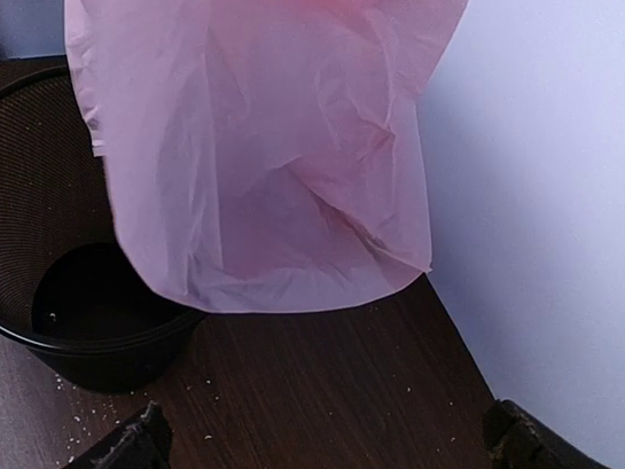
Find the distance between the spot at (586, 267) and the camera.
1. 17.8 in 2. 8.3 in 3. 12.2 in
1

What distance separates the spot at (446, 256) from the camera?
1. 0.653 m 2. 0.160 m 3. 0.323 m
1

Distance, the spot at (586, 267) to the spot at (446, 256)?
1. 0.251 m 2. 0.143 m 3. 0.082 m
1

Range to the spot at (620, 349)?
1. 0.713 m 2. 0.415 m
2

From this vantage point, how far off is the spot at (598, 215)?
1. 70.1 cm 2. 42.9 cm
2

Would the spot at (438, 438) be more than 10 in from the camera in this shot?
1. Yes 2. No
1

